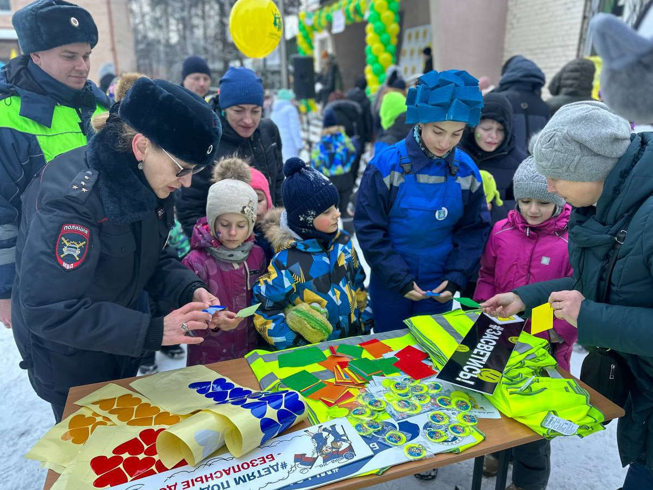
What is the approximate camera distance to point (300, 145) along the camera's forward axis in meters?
6.82

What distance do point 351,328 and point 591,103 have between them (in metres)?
1.29

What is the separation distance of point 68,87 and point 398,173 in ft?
5.15

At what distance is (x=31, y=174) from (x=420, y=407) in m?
1.86

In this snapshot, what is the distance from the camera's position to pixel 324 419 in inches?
52.2

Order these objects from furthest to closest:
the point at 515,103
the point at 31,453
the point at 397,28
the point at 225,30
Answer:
1. the point at 225,30
2. the point at 397,28
3. the point at 515,103
4. the point at 31,453

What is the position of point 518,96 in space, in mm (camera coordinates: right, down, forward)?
(1425, -1107, 3400)

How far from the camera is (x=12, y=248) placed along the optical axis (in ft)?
6.36

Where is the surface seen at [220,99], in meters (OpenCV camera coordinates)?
(-0.65, -0.89, 2.79)

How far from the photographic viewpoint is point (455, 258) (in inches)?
89.6

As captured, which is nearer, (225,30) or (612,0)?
(612,0)

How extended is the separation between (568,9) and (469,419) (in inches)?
292

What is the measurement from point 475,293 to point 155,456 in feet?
5.50

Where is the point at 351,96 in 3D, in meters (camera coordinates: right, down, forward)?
(0.42, -2.54, 7.80)

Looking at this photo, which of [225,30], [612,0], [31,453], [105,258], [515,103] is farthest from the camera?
[225,30]

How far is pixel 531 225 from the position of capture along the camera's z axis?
2091 millimetres

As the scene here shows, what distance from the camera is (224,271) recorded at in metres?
2.13

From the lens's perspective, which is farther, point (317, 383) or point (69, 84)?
point (69, 84)

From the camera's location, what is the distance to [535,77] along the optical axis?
11.2 ft

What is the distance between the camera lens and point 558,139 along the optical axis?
1312mm

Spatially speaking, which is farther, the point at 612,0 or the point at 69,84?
the point at 612,0

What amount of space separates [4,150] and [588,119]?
2.19m

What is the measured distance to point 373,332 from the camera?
2.86m
